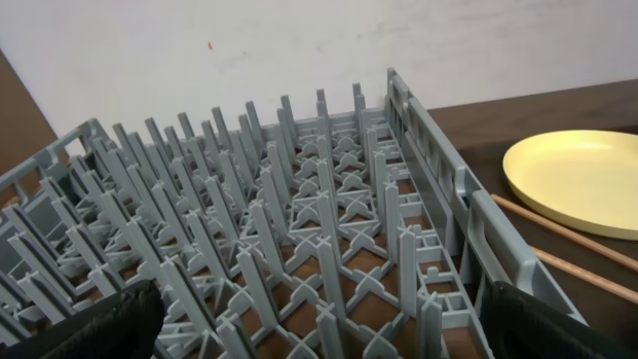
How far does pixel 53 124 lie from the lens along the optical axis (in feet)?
2.012

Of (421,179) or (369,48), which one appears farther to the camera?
(369,48)

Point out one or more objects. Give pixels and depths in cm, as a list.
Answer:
- rack (296,223): 36.6 cm
- plate (583,176): 35.9 cm

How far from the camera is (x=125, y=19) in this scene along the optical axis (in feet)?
1.708

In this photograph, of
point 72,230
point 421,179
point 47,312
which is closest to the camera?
point 47,312

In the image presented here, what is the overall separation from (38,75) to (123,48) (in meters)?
0.166

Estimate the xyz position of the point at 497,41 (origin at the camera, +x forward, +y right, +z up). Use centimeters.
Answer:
(53.4, 28.7, 22.1)

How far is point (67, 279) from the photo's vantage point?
1.129ft

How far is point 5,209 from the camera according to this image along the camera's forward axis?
36.2 centimetres

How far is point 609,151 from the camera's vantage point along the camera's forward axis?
0.380m

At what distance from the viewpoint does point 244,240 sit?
335 mm

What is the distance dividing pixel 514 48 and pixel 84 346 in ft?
2.123

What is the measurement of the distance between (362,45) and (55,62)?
51.2 centimetres

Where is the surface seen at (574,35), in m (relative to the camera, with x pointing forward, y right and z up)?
(0.531, 0.409, 0.230)

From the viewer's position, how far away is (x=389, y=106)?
0.494 m

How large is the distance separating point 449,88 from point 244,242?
442 mm

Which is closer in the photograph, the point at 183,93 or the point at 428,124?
the point at 428,124

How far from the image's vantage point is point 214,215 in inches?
14.83
